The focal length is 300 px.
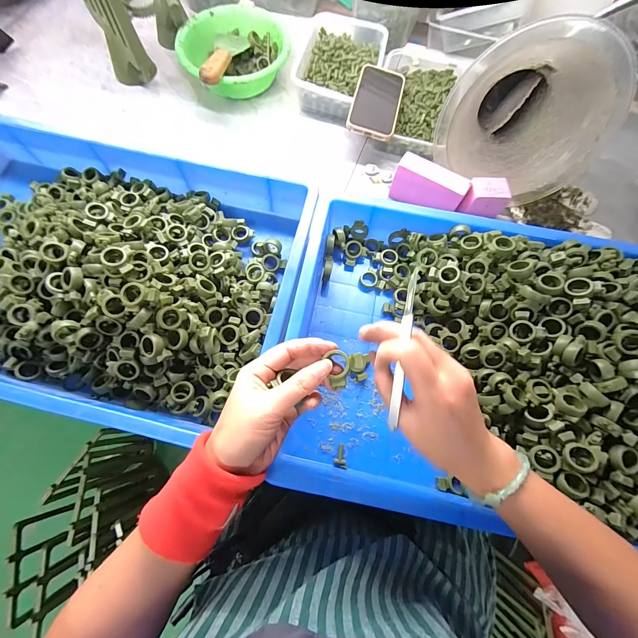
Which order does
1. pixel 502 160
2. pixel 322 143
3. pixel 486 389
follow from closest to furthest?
1. pixel 486 389
2. pixel 502 160
3. pixel 322 143

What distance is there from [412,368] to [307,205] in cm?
28.1

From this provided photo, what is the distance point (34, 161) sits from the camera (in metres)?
0.486

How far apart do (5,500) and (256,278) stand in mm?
1461

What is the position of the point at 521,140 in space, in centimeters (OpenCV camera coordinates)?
(33.5, -29.6, 50.1)

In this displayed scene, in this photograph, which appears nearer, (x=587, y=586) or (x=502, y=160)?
(x=587, y=586)

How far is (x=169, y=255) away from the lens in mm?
385

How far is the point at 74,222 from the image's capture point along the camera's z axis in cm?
37.6

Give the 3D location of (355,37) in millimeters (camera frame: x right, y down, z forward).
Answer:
(71, -569, 604)

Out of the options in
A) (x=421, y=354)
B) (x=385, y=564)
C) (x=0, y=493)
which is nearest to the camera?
(x=421, y=354)

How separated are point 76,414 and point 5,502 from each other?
1.324m

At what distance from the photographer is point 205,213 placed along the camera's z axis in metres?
0.439

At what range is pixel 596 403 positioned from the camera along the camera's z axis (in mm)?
314

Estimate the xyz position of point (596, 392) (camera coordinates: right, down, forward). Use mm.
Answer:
(289, 76, 314)

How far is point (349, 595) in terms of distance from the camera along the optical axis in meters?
0.257

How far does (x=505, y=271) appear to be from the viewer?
38.4 cm

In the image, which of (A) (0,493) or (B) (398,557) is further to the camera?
(A) (0,493)

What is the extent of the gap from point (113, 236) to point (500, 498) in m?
0.494

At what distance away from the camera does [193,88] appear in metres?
0.584

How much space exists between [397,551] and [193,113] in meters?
0.754

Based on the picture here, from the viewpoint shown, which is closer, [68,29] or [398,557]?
[398,557]

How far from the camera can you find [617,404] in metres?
0.313

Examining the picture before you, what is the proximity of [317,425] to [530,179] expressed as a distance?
0.503 meters
